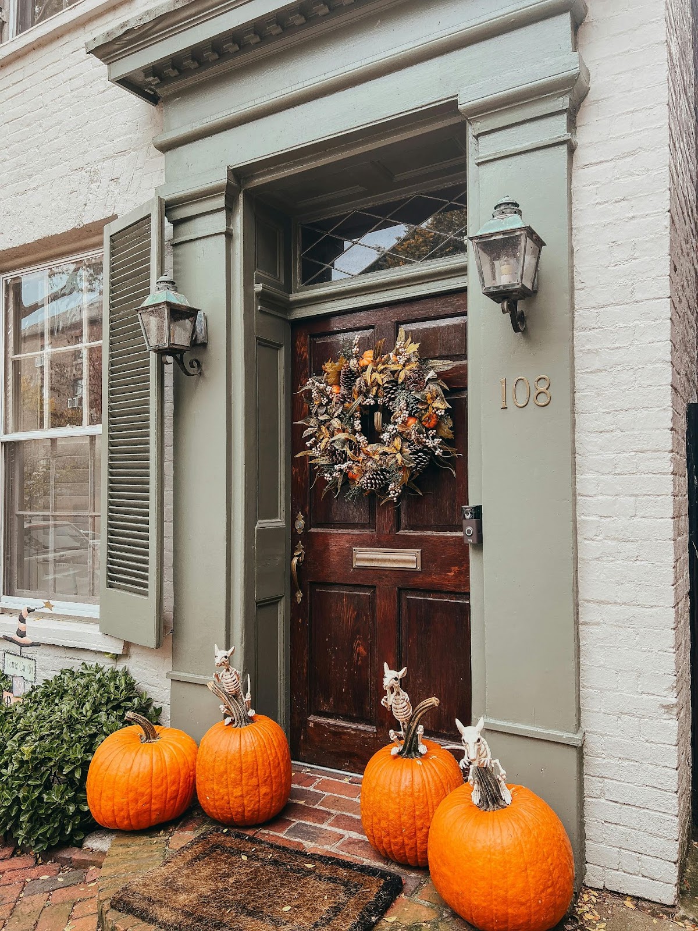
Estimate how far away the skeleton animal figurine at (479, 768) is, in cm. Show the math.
Edges: (456, 719), (493, 810)
Real size ~ 31.9 cm
Size in the image = sqrt((493 - 456)**2 + (810 - 719)**2) = 98 px
Focal length ~ 660 px
Depth = focal length * real size / size in the image = 660 * 31.9 / 98 = 214.8 cm
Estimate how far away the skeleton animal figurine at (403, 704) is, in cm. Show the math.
Edges: (401, 669), (423, 755)
Real size ~ 34.6 cm
Size in the image = sqrt((423 - 401)**2 + (755 - 669)**2) = 89 px
Depth = focal length * real size / size in the image = 660 * 34.6 / 89 = 256.6 cm
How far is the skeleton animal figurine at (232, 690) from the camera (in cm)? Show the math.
Edges: (228, 649), (241, 726)
Real size ~ 34.1 cm
Size in the image = sqrt((241 - 228)**2 + (726 - 649)**2) = 78 px
Depth = focal length * real size / size in the image = 660 * 34.1 / 78 = 288.5 cm
